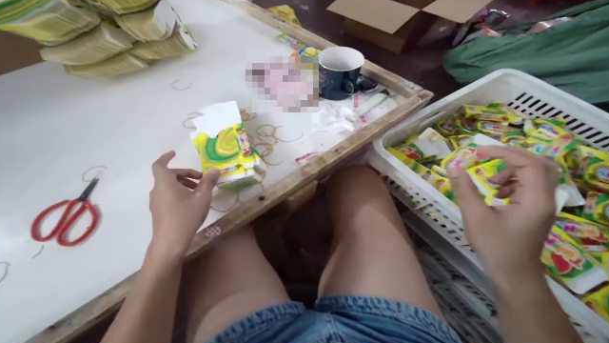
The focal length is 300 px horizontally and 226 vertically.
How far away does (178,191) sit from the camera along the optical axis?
34.3 cm

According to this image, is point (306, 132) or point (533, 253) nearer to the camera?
point (533, 253)

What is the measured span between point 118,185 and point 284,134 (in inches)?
10.72

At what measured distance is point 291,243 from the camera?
759mm

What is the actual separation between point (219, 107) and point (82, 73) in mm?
290

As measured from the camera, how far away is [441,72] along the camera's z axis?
4.866ft

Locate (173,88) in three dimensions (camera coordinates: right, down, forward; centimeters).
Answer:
(-25.4, -21.0, 54.4)

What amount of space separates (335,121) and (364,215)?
200 mm

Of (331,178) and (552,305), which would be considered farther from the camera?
(331,178)

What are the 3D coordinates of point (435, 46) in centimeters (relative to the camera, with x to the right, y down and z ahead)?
(69.1, -86.6, 150.8)

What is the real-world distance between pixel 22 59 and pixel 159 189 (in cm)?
52.2

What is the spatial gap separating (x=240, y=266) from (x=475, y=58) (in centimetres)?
133.2

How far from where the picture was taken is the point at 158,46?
1.647 feet

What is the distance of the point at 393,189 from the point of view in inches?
23.87

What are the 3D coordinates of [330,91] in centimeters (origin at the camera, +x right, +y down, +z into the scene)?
(4.5, -18.4, 51.0)

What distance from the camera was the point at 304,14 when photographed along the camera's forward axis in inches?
59.28

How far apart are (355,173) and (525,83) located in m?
0.443

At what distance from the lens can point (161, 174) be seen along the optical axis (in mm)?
353

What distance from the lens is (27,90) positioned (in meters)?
0.525

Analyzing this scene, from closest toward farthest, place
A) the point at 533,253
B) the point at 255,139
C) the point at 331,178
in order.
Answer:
the point at 533,253 → the point at 255,139 → the point at 331,178

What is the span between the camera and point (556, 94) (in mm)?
609

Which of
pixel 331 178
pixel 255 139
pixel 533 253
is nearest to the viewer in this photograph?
pixel 533 253
